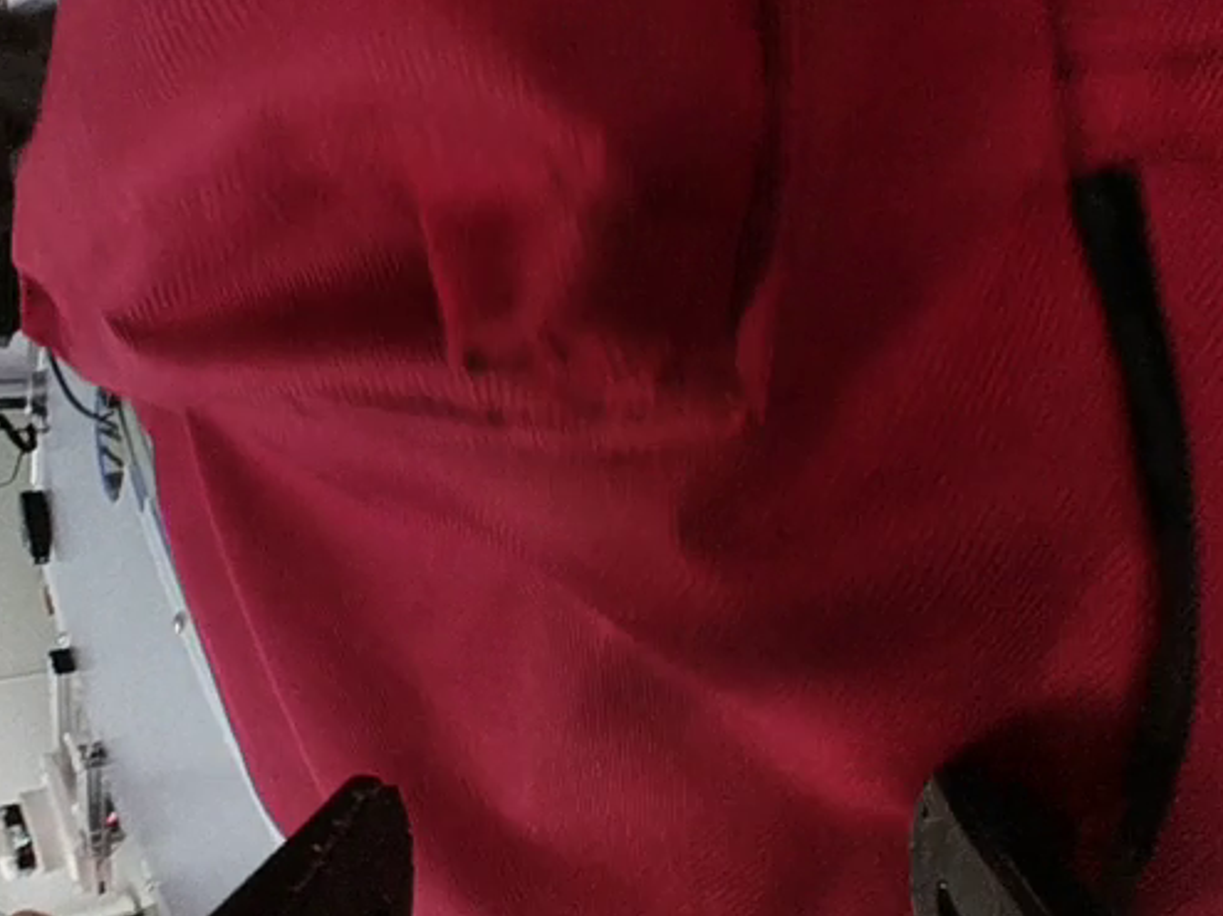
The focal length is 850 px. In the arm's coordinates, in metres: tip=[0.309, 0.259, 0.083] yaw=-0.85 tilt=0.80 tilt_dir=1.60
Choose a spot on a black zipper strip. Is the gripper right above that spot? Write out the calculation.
Black zipper strip: pixel (1107, 199)
Where the gripper would land: (746, 777)
Error right in the image: about 0.044 m
Error up in the image: about 0.071 m
Image right, in the arm's axes = (cos(yaw), sin(yaw)) = (cos(-0.85), sin(-0.85)) = (0.660, -0.751)
Image up, in the arm's axes = (-sin(yaw), cos(yaw)) = (0.751, 0.660)
Move = error right * image right + error up * image up = 0.044 * (0.660, -0.751) + 0.071 * (0.751, 0.660) = (0.082, 0.014) m
Target = tip + move = (0.309, 0.259) + (0.082, 0.014) = (0.391, 0.273) m
Length of the move = sqrt(0.082^2 + 0.014^2) = 0.083 m
Lined up (within 0.02 m)? 0.083 >= 0.02, so no
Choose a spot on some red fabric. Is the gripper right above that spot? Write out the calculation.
Red fabric: pixel (622, 553)
Where the gripper would land: (746, 777)
Error right in the image: about -0.008 m
Error up in the image: about 0.032 m
Image right, in the arm's axes = (cos(yaw), sin(yaw)) = (cos(-0.85), sin(-0.85)) = (0.660, -0.751)
Image up, in the arm's axes = (-sin(yaw), cos(yaw)) = (0.751, 0.660)
Move = error right * image right + error up * image up = -0.008 * (0.660, -0.751) + 0.032 * (0.751, 0.660) = (0.019, 0.027) m
Target = tip + move = (0.309, 0.259) + (0.019, 0.027) = (0.328, 0.286) m
Length of the move = sqrt(0.019^2 + 0.027^2) = 0.033 m
Lined up (within 0.02 m)? 0.033 >= 0.02, so no
